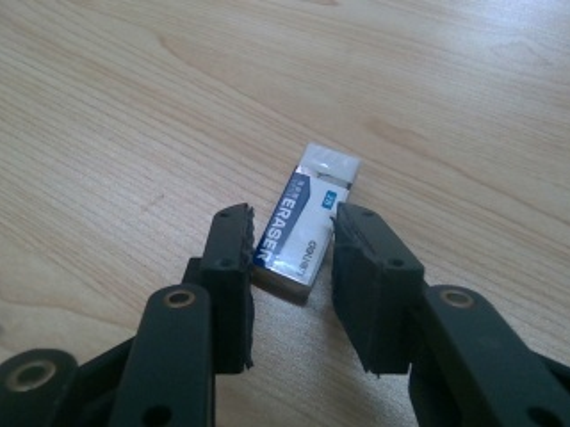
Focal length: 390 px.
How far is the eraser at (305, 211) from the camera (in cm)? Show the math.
Actual size: about 3.9 cm
Edge pixels: (277, 286), (330, 150)
Size in the image = sqrt((330 - 277)^2 + (286 - 150)^2) = 146 px
Depth = focal length * actual size / size in the image = 390 * 3.9 / 146 = 10.4 cm
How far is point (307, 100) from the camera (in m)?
0.14
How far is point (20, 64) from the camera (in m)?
0.15
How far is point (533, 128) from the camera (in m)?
0.13
